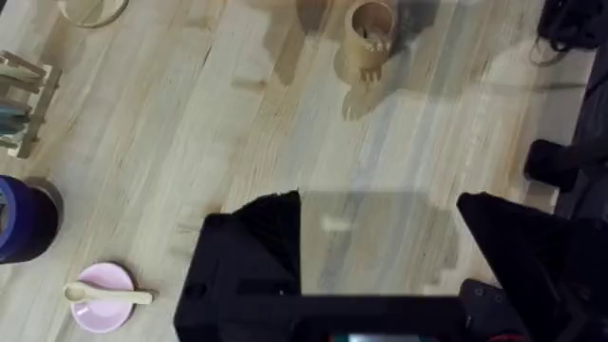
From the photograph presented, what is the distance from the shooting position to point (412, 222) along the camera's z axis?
1.299ft

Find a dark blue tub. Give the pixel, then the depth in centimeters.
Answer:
(24,218), 37.6 centimeters

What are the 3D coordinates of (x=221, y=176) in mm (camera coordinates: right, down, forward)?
(-98, 2, 425)

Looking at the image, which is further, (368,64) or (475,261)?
(368,64)

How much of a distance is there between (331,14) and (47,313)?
0.510 metres

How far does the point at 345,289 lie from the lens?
39.2cm

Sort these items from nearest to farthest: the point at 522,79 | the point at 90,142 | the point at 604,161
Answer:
the point at 604,161 < the point at 522,79 < the point at 90,142

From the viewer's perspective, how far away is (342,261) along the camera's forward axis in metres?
0.397

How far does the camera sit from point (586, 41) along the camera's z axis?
397mm

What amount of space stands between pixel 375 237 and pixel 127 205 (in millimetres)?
306

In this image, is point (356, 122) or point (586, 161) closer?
point (586, 161)

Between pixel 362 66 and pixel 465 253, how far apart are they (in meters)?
0.246

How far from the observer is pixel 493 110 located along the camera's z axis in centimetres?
40.6

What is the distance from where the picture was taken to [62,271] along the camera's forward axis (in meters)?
0.427

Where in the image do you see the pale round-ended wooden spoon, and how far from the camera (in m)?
[103, 294], 0.398 m

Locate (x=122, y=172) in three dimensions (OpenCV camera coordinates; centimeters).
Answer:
(-22.7, -0.3, 43.8)

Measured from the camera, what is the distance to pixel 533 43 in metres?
0.413

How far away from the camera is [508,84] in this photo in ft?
1.341

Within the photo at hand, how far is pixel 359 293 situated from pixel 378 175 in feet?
0.447
